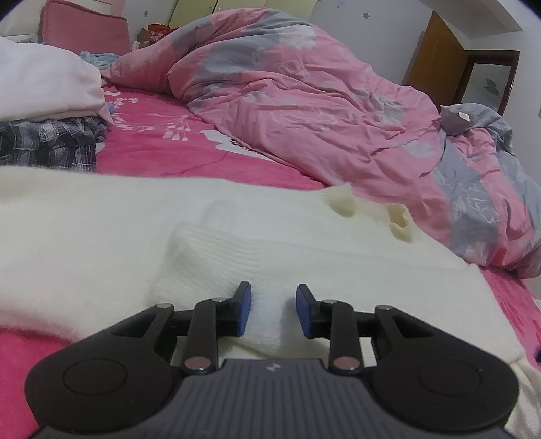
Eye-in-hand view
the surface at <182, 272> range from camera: 14 centimetres.
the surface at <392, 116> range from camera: 56 centimetres.
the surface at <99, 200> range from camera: 16 centimetres.
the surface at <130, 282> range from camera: 12 centimetres.
